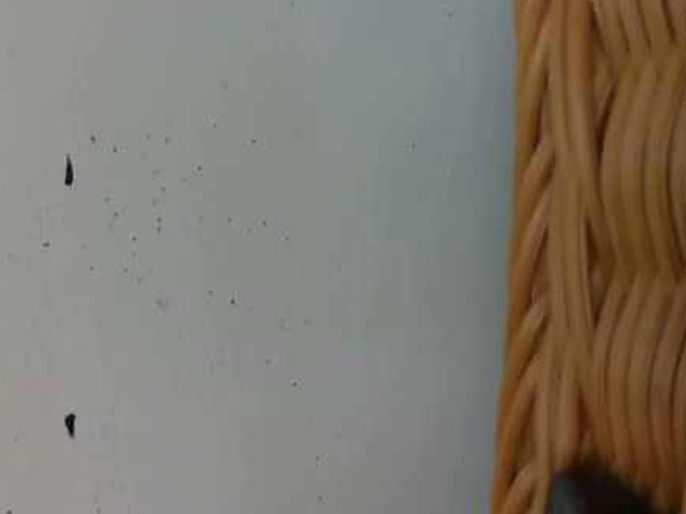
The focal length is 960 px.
- the spot at <288, 477> depth value: 24.5 centimeters
- camera depth of the spot at <188, 359>: 22.9 centimeters
- range to the spot at <241, 173>: 23.5 centimeters
- the spot at <224, 266> camera depth: 23.3 centimeters
- camera-to-spot at <236, 335> distance: 23.6 centimeters
